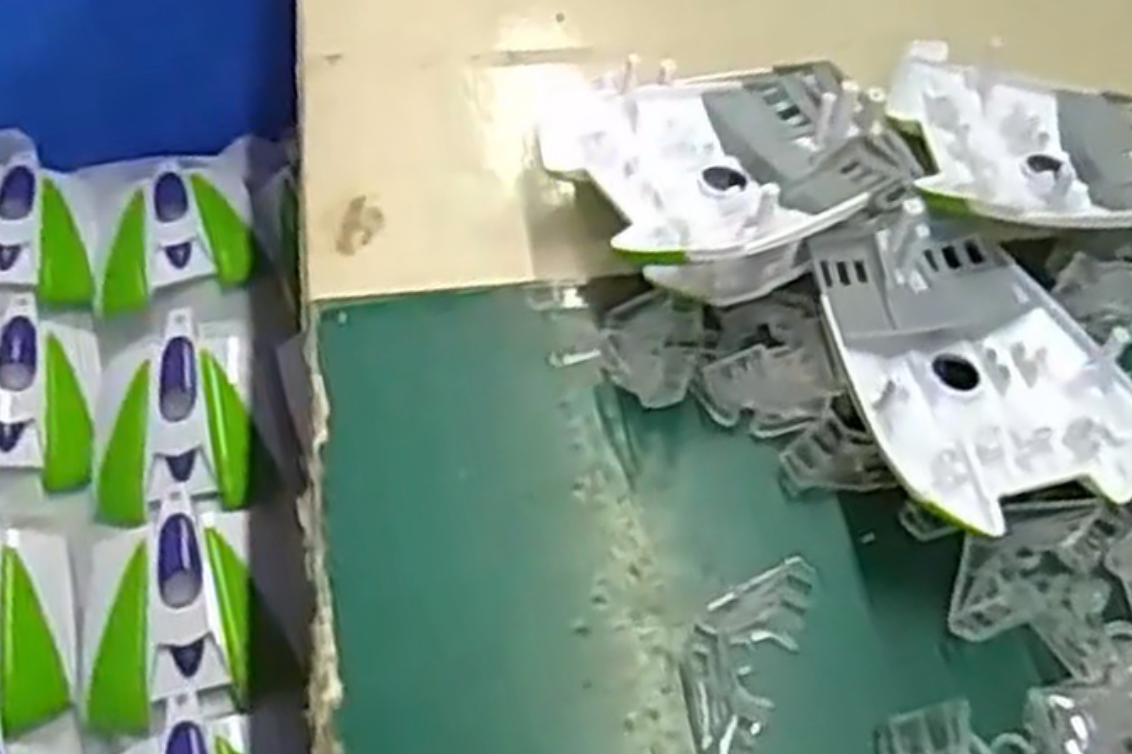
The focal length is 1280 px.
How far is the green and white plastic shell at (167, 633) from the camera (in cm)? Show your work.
Edge pixels: (245, 512), (93, 734)
Physical size ≈ 12.7 cm
Size in pixels = √((245 - 93)² + (734 - 512)²) = 269 px
Depth = focal length × physical size / size in pixels = 1280 × 12.7 / 269 = 60.4 cm
